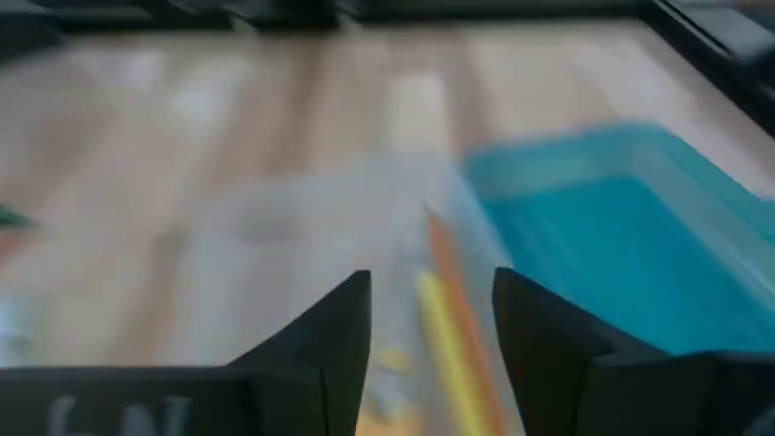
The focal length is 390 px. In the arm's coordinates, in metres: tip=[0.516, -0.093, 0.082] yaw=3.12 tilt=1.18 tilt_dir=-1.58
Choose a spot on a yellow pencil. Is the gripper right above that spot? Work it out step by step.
Yellow pencil: pixel (445, 345)
Going straight down, the gripper lands at: (421, 403)
Offset right in the picture ≈ 0.012 m
Offset up in the picture ≈ 0.025 m
Picture right, in the arm's axes = (cos(yaw), sin(yaw)) = (cos(3.12), sin(3.12)) = (-1.000, 0.022)
Picture up, in the arm's axes = (-sin(yaw), cos(yaw)) = (-0.022, -1.000)
Move = offset right × picture right + offset up × picture up = 0.012 × (-1.000, 0.022) + 0.025 × (-0.022, -1.000) = (-0.013, -0.025) m
New position = tip + move = (0.516, -0.093) + (-0.013, -0.025) = (0.503, -0.118) m
Length of the move = √((-0.013)² + (-0.025)²) = 0.028 m
Lined up (within 0.02 m)? 0.028 ≥ 0.02, so no
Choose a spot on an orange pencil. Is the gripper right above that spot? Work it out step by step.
Orange pencil: pixel (440, 247)
Going straight down, the gripper lands at: (421, 403)
Offset right in the picture ≈ 0.015 m
Offset up in the picture ≈ 0.084 m
Picture right, in the arm's axes = (cos(yaw), sin(yaw)) = (cos(3.12), sin(3.12)) = (-1.000, 0.022)
Picture up, in the arm's axes = (-sin(yaw), cos(yaw)) = (-0.022, -1.000)
Move = offset right × picture right + offset up × picture up = 0.015 × (-1.000, 0.022) + 0.084 × (-0.022, -1.000) = (-0.017, -0.084) m
New position = tip + move = (0.516, -0.093) + (-0.017, -0.084) = (0.499, -0.177) m
Length of the move = √((-0.017)² + (-0.084)²) = 0.086 m
Lined up (within 0.02 m)? 0.086 ≥ 0.02, so no
